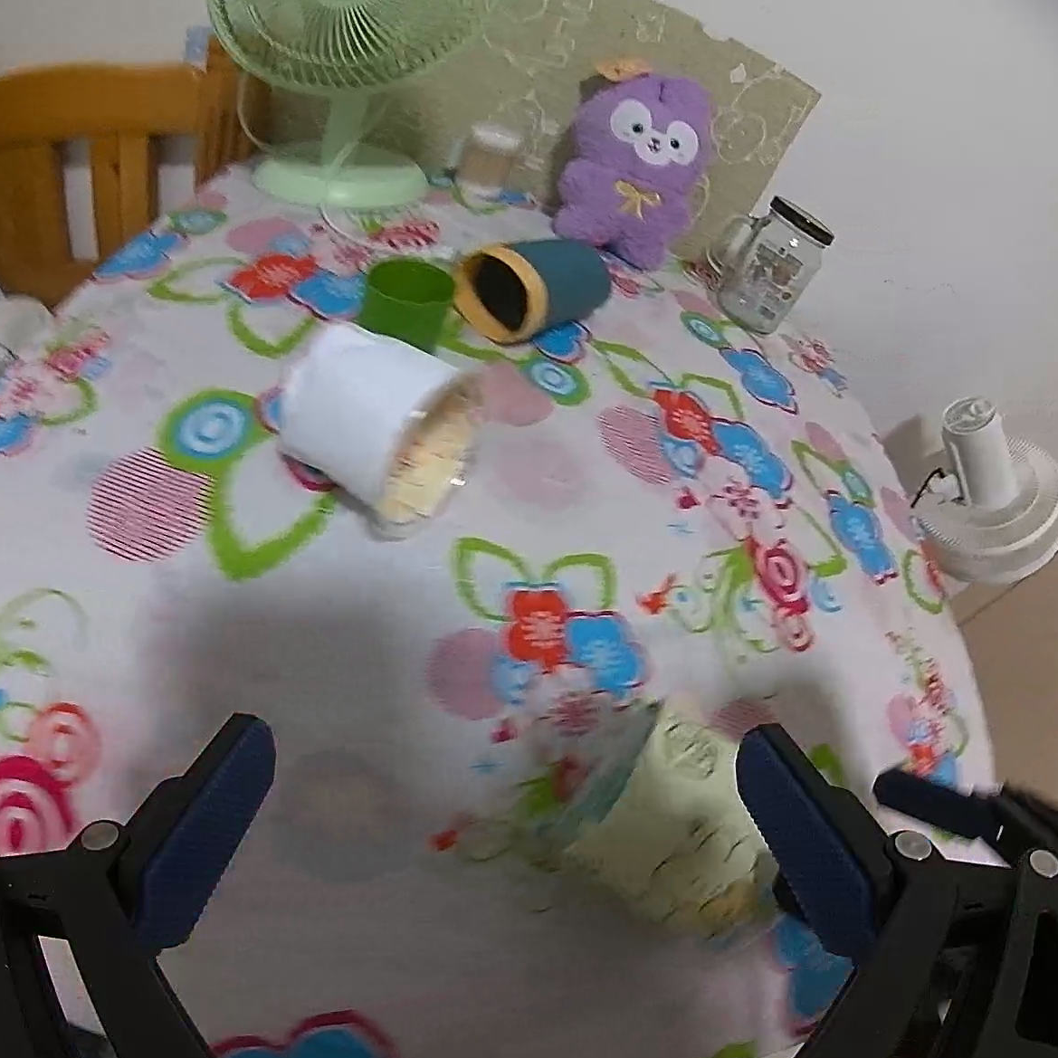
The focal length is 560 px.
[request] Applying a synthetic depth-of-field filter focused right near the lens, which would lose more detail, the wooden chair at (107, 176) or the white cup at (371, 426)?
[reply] The wooden chair
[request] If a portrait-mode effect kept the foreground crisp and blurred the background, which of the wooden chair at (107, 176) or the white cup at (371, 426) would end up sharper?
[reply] The white cup
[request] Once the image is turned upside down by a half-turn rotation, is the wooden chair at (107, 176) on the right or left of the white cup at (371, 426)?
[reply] Right
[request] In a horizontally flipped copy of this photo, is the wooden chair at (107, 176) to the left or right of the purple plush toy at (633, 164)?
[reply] Right
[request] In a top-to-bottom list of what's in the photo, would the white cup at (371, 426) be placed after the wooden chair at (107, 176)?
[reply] Yes
